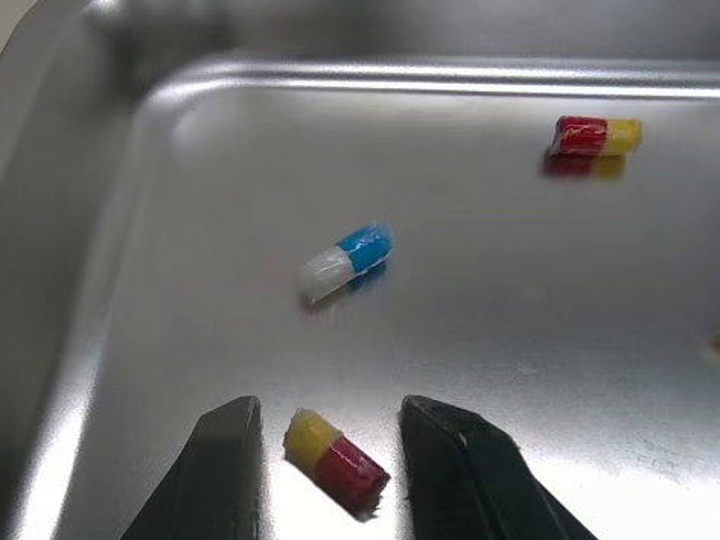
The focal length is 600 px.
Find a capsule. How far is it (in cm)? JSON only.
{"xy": [318, 449], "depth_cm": 9.8}
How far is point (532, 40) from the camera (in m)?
0.14
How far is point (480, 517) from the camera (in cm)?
6.7
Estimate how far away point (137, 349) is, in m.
0.12
